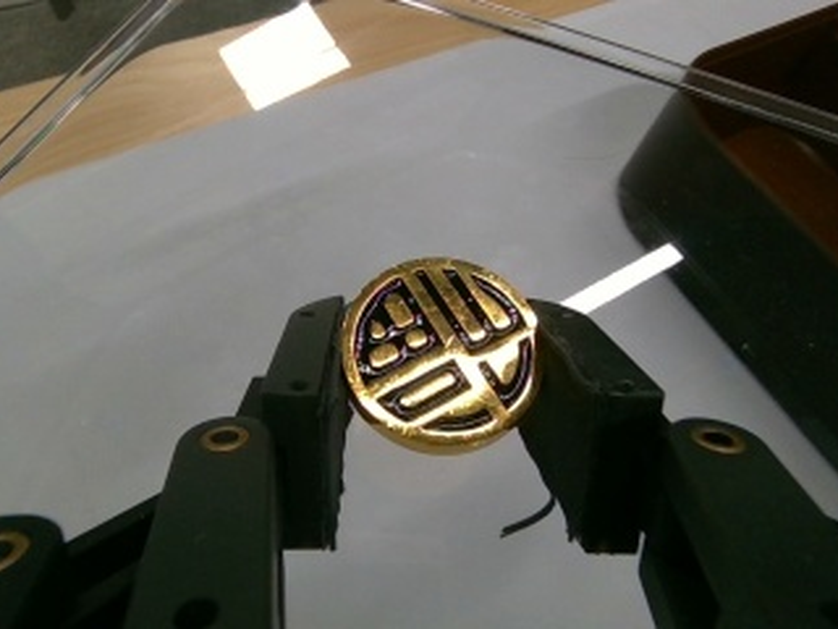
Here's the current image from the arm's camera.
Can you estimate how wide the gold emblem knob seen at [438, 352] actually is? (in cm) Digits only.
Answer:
3.1
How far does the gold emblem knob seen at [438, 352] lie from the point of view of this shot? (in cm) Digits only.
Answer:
9.2
